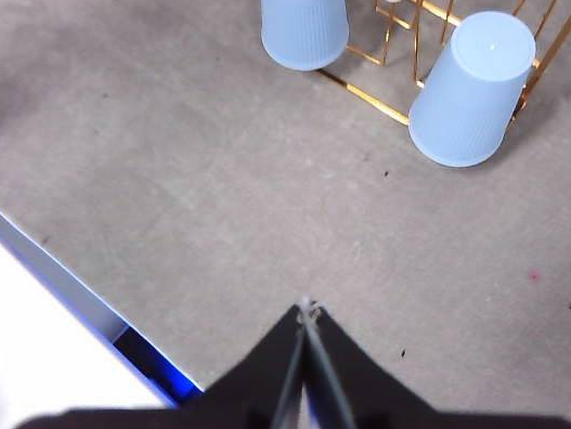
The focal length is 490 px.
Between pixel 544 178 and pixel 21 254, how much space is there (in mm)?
498

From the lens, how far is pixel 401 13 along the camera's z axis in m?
0.51

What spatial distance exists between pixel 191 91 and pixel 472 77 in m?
0.29

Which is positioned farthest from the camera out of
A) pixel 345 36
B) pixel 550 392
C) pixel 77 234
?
pixel 77 234

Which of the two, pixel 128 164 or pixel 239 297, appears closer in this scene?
pixel 239 297

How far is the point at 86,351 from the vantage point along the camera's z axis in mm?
448

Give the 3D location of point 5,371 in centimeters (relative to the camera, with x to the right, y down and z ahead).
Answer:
(-24.8, 14.0, 44.8)

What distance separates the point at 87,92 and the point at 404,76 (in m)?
0.33

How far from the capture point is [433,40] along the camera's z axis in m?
0.50

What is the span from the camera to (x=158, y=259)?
46.0 centimetres

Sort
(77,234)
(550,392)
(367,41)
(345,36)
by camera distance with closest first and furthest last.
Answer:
(550,392) → (345,36) → (77,234) → (367,41)

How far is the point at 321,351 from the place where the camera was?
0.329 ft

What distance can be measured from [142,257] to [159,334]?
74 mm

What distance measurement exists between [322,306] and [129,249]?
0.19 m

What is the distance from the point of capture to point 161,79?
518mm

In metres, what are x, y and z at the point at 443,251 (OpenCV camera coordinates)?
(0.143, 0.034, 0.434)

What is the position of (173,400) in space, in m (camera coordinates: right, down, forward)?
(-0.098, 0.164, 0.436)

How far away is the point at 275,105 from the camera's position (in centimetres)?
49.5

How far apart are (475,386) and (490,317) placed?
2.31 inches

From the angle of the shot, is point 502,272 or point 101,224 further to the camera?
point 101,224

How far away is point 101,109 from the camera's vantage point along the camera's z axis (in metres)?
0.51

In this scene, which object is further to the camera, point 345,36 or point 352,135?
point 352,135

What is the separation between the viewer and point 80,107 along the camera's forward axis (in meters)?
0.52
